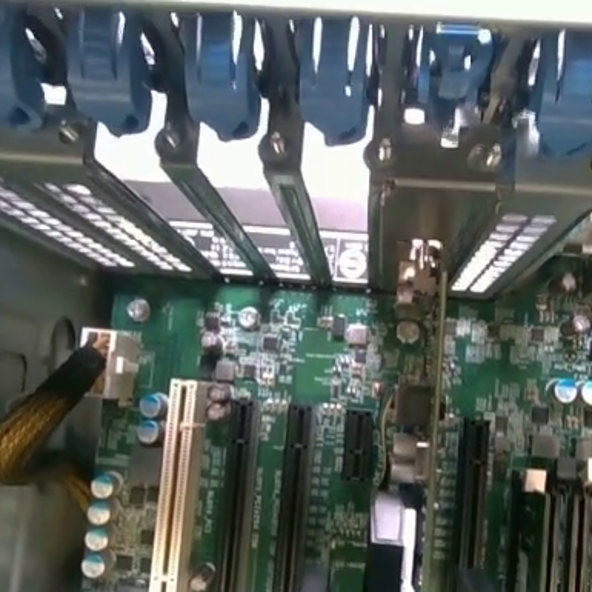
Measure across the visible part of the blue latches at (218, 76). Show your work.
Real span ≈ 1.2 cm
Edges: (185, 79), (256, 73)
Span in the image = √((256 − 185)² + (79 − 73)²) = 71 px
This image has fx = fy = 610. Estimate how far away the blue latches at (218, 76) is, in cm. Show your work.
Depth = focal length × real span / span in the image = 610 × 1.2 / 71 = 10.3 cm
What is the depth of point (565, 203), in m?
0.118
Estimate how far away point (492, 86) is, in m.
0.110
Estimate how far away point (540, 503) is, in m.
0.190
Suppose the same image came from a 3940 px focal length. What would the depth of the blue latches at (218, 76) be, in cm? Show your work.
Depth = focal length × real span / span in the image = 3940 × 1.2 / 71 = 66.6 cm
